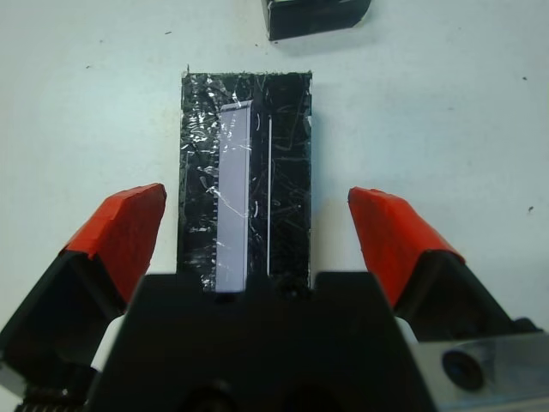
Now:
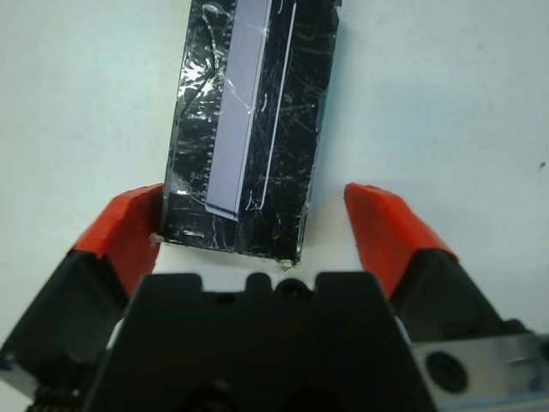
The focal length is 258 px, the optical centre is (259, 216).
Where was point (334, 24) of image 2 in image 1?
[307, 132]
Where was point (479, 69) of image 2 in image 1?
[449, 131]
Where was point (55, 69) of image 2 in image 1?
[68, 194]
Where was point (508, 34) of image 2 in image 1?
[473, 91]
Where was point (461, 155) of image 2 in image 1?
[447, 213]
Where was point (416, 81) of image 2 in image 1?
[391, 153]
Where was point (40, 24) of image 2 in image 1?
[49, 156]
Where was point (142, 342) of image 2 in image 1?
on the gripper
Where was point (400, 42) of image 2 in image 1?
[370, 121]
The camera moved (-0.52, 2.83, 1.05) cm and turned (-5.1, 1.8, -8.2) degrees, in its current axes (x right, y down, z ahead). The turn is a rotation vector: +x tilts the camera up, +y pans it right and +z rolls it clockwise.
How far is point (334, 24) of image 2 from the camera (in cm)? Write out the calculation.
In image 1: (307, 132)
Lens distortion: small
Corrected for the turn = (307, 132) rotated by (5.1, -1.8, 8.2) degrees = (314, 114)
Shift in y = 114 - 24 = 90 px
Pixels from centre = 114 - 216 = -102 px
Depth = (focal length * move down - pixels from centre * move ahead) / shift = (258 * 2.83 - (-102) * 1.05) / 90 = (730.14 - (-107.1)) / 90 = 837.24 / 90 = 9.3 cm
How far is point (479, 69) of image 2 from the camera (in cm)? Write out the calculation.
In image 1: (449, 131)
Lens distortion: small
Corrected for the turn = (449, 131) rotated by (5.1, -1.8, 8.2) degrees = (454, 135)
Shift in y = 135 - 69 = 66 px
Pixels from centre = 135 - 216 = -81 px
Depth = (focal length * move down - pixels from centre * move ahead) / shift = (258 * 2.83 - (-81) * 1.05) / 66 = (730.14 - (-85.05)) / 66 = 815.19 / 66 = 12.4 cm
